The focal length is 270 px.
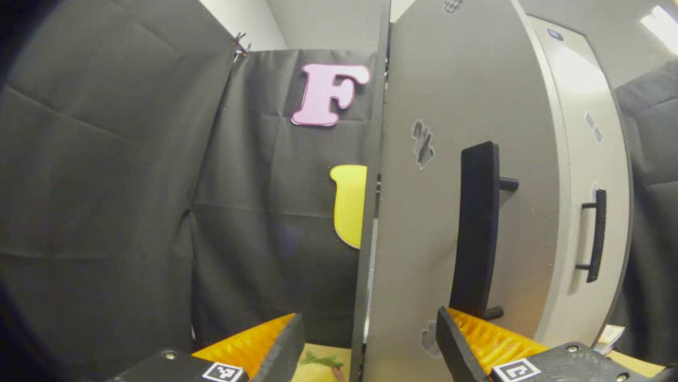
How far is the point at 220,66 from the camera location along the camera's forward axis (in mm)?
981

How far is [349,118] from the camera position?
1.014 m

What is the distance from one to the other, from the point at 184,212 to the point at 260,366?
3.072ft

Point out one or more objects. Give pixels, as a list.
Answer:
- black bar handle [477, 230]

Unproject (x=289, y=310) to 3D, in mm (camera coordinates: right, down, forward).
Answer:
(-194, 503, 864)

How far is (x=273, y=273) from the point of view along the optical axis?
0.880 m

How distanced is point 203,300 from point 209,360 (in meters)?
0.973

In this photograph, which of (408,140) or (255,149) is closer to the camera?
(408,140)

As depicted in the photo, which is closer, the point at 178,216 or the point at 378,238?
the point at 378,238

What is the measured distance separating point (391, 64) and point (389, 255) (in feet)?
1.114

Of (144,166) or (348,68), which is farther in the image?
(348,68)

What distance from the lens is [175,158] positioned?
79.7 cm

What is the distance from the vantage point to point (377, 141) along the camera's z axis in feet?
1.241

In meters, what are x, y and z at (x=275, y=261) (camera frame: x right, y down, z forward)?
(-0.232, 0.288, 0.888)

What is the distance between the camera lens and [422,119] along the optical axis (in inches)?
10.80

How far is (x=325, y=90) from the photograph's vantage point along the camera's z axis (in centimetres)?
103.9

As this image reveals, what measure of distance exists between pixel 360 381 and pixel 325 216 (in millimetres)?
652

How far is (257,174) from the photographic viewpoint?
3.106ft
